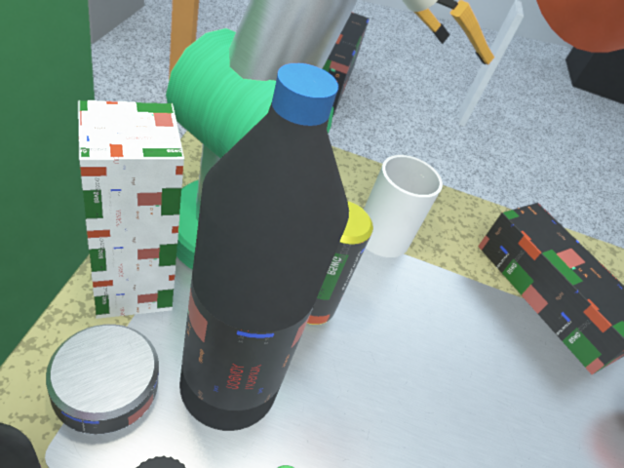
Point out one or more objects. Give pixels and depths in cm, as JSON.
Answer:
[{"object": "box", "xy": [131, 203], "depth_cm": 38.8}, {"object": "mug", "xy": [400, 206], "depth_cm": 56.8}]

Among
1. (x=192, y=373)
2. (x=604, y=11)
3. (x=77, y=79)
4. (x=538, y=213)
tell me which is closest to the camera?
(x=604, y=11)

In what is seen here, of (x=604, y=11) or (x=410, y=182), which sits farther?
(x=410, y=182)

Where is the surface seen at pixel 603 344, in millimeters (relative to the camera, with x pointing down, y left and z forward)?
(119, -313, 556)

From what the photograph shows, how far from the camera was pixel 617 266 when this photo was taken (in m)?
0.725

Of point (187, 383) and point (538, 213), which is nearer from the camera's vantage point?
point (187, 383)

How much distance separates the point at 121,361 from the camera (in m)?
0.421

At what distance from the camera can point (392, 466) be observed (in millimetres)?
452

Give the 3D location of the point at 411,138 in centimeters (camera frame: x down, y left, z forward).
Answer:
(-43.3, -45.5, 235.9)

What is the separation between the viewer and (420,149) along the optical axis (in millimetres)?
2316

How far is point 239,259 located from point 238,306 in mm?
41

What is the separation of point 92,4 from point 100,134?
6.993 ft

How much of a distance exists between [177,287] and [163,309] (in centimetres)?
3.3

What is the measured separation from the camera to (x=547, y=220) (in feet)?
2.112

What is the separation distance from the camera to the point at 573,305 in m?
0.576

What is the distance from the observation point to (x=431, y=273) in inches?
24.61

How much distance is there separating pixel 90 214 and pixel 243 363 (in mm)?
159

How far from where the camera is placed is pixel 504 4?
341.6cm
